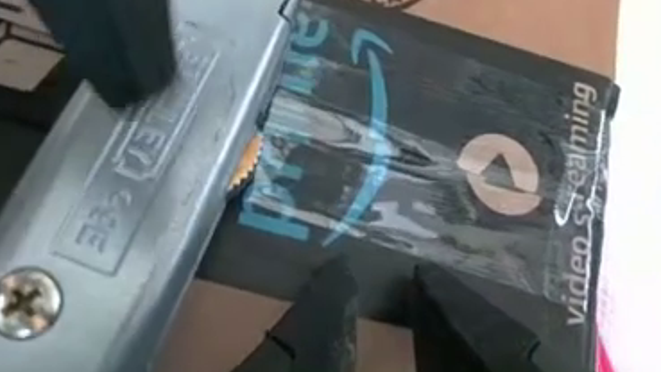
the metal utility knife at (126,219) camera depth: 3.4in.
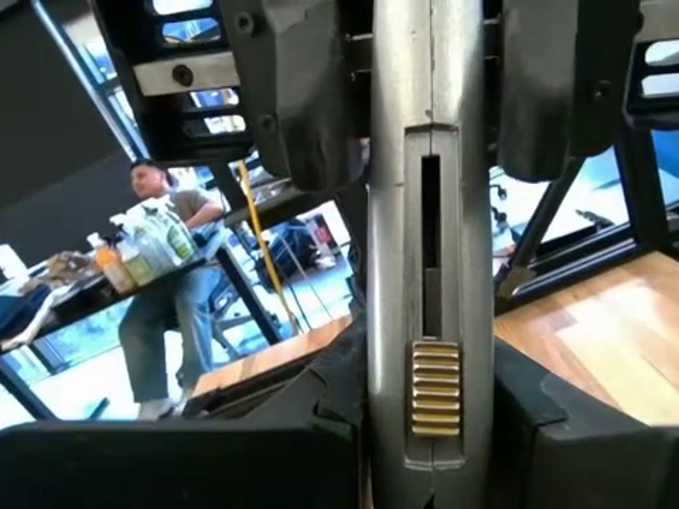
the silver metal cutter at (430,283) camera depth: 2.8in.
